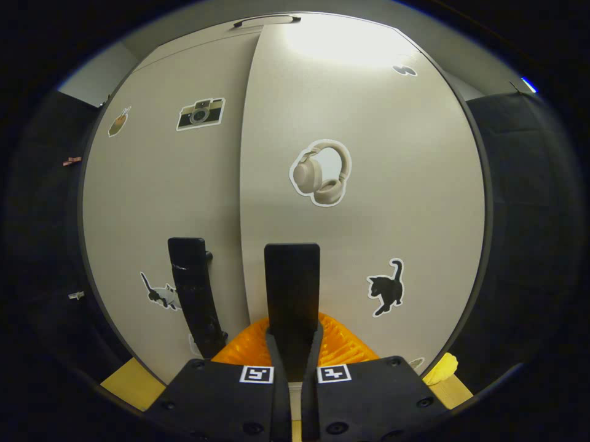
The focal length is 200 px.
What's the camera's distance to the point at <315, 230> (centimetres)? Roughly is fine. Leave out the unit.
13
Depth estimate for the point at <416, 341>, please. I need it in centimetres. Roughly is fine. Leave out the unit.
14
Estimate the distance that separates the point at <287, 278> and the point at <313, 125>. I need it in centimetres. Roughly is fine. Leave out the unit.
12
camera distance: the point at <233, 311> less than the point at <407, 272>? (yes/no)
No.
The point at <433, 227> is how far from the point at <416, 341> (centimetres)? Roughly is fine. Leave out the unit.
13
